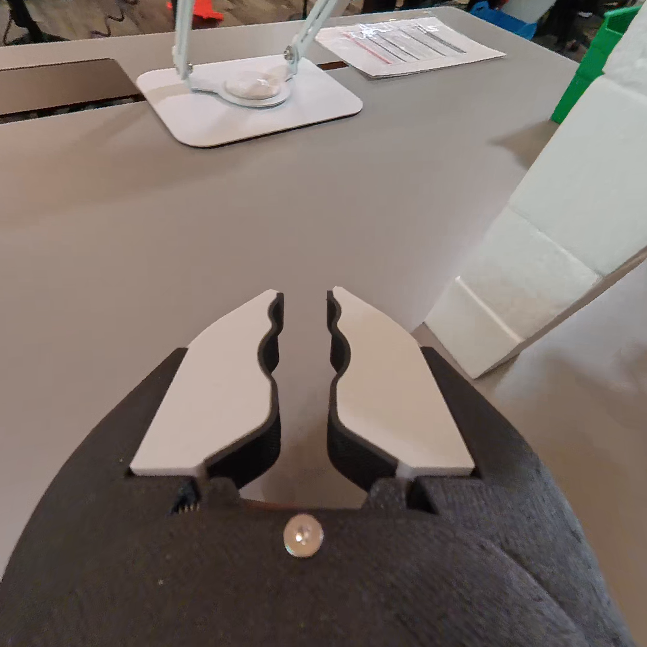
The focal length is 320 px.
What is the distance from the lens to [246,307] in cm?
11.1

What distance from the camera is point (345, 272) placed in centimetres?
24.5

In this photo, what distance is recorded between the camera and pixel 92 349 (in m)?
0.18

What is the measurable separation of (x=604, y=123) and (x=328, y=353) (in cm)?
15.8

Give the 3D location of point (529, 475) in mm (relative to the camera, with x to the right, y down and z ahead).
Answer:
(39, 29, 65)

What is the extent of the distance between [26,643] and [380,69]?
58.2 centimetres

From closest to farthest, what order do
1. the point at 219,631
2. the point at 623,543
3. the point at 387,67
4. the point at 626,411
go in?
the point at 219,631
the point at 623,543
the point at 626,411
the point at 387,67

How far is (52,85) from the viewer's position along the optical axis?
0.33 m

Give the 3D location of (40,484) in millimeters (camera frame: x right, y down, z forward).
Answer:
(-133, 75, 148)

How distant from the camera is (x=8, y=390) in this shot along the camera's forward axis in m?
0.17

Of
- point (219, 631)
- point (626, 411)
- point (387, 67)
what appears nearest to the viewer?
point (219, 631)

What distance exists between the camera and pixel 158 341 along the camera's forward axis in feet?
0.64

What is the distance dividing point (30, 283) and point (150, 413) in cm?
20.4

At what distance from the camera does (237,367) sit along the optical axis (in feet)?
0.28

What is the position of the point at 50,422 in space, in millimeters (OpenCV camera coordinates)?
(-141, 50, 162)

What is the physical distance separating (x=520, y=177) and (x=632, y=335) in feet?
0.63

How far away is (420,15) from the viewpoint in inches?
23.92

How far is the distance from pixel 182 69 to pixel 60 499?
411mm

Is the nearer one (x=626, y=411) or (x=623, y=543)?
(x=623, y=543)

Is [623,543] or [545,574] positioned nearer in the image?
[545,574]

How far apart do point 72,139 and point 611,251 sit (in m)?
0.40

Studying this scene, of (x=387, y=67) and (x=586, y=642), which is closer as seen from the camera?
(x=586, y=642)

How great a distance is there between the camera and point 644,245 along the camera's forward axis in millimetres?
117
